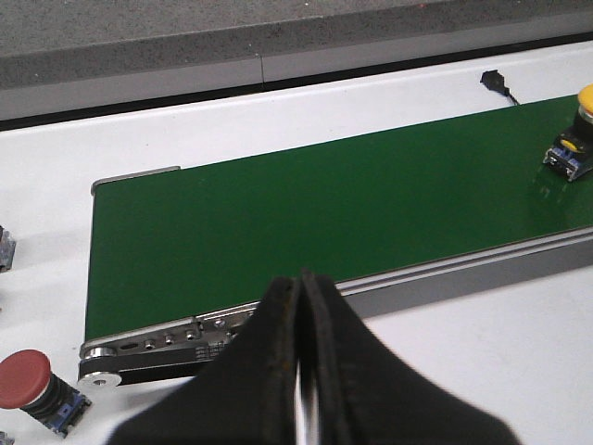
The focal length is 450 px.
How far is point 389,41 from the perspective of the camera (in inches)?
22.70

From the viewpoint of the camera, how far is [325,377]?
2.98 inches

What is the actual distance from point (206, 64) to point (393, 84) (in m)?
0.24

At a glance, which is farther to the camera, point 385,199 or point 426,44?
point 426,44

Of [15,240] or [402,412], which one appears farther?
[15,240]

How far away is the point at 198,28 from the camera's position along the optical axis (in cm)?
51.8

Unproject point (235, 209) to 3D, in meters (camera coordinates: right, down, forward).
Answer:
(-0.052, 0.007, 0.386)

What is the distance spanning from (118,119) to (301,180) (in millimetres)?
293

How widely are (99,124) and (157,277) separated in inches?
11.84

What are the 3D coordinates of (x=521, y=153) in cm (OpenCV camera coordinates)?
(20.2, -4.4, 41.4)

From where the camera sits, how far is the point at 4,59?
0.50m

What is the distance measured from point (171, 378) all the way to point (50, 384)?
0.08m

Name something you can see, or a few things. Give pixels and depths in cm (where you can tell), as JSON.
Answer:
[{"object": "red button", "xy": [31, 387], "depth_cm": 29.2}, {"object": "black cable plug", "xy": [496, 82]}]

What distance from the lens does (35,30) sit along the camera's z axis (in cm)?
52.5

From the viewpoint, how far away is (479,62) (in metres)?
0.62

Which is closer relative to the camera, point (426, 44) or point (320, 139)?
point (320, 139)

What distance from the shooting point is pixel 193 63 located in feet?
1.79

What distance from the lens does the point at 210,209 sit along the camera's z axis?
0.39 meters
